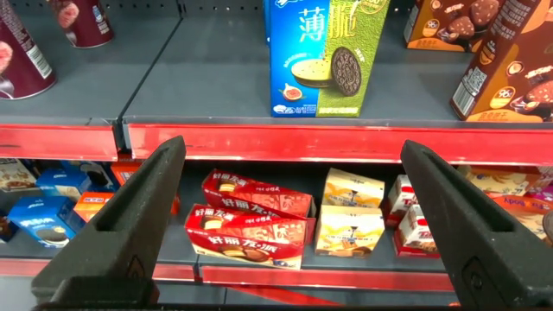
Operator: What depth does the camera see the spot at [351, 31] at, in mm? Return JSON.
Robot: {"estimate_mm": 240}
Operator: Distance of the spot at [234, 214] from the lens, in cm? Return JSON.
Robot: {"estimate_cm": 56.1}
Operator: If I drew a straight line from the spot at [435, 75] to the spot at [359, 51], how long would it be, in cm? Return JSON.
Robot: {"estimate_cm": 17.3}
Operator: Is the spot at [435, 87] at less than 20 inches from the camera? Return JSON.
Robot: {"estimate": true}
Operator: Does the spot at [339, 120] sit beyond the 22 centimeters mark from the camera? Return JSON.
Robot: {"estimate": true}
